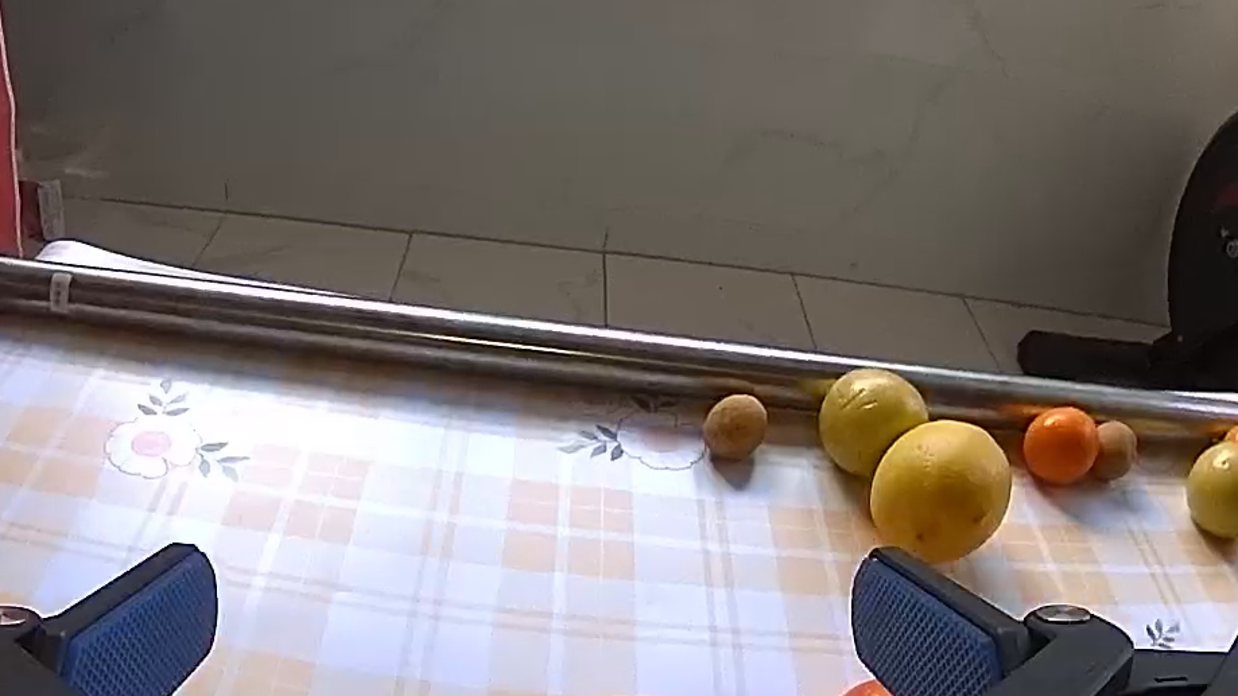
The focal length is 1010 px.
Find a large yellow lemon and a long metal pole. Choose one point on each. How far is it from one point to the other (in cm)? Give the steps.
Large yellow lemon: pixel (874, 407), depth ≈ 40.4 cm
Long metal pole: pixel (74, 291), depth ≈ 44.4 cm
Gap in the image plane ≈ 36.3 cm
Depth gap = 44.4 - 40.4 = 4.0 cm
Distance = sqrt(gap in the image plane^2 + depth gap^2) = sqrt(36.3^2 + 4.0^2) = 36.5 cm
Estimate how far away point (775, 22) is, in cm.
134.0
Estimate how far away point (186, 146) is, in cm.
148.7
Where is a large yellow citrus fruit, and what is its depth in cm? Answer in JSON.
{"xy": [942, 486], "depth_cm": 35.4}
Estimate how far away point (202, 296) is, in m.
0.448
